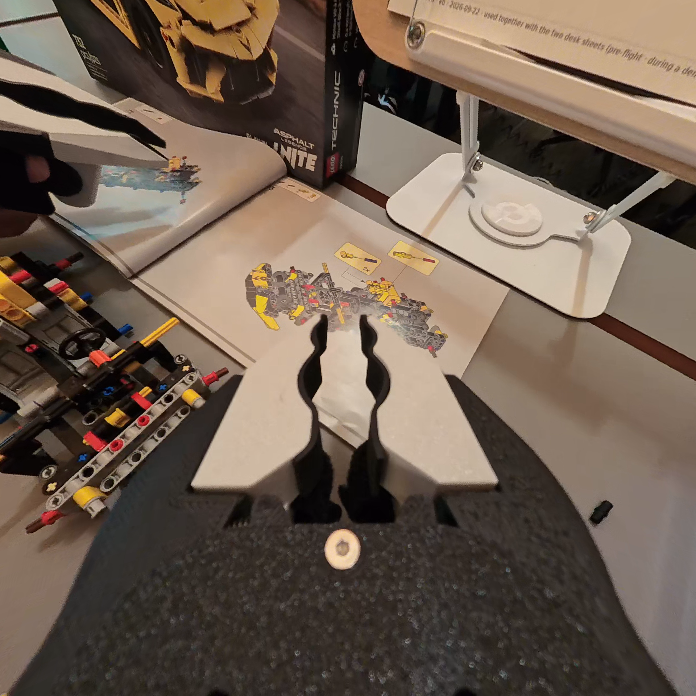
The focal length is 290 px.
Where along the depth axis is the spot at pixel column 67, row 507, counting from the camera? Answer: About 14.3 cm.
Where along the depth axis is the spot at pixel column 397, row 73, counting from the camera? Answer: About 158.7 cm.
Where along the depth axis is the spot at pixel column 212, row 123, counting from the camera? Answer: About 33.0 cm.
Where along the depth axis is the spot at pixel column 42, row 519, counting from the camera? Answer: About 14.4 cm.
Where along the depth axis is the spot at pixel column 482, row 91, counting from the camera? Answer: About 18.2 cm.
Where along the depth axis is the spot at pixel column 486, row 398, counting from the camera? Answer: About 21.1 cm.
